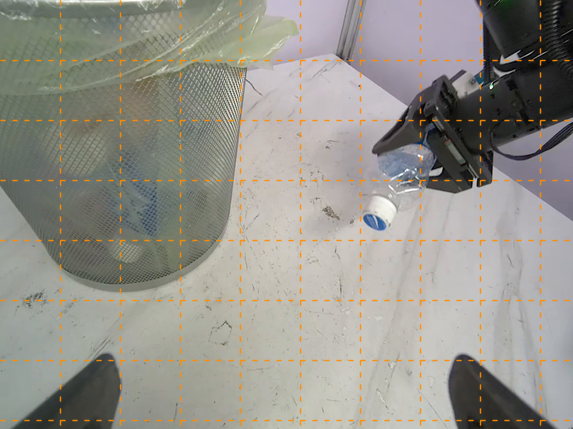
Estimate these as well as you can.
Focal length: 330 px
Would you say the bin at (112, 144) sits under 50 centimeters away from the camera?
Yes
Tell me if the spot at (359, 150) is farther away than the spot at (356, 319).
Yes
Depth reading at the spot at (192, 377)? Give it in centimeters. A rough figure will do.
The distance from the camera to the spot at (192, 377) is 32 centimeters.
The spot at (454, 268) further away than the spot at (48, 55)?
Yes
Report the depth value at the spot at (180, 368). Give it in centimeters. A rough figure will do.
The camera sees the spot at (180, 368) at a depth of 32 centimeters.
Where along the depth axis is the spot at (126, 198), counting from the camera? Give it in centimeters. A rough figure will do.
The estimated depth of the spot at (126, 198) from the camera is 26 centimeters.
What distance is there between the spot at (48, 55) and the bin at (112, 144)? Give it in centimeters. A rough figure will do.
From the spot at (48, 55) to the bin at (112, 144) it is 7 centimeters.
